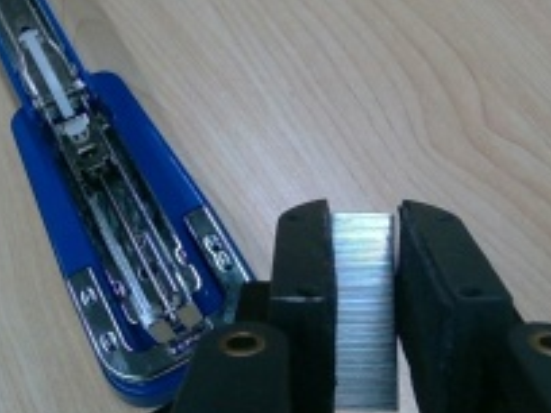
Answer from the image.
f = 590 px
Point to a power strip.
not visible
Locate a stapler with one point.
x=95, y=190
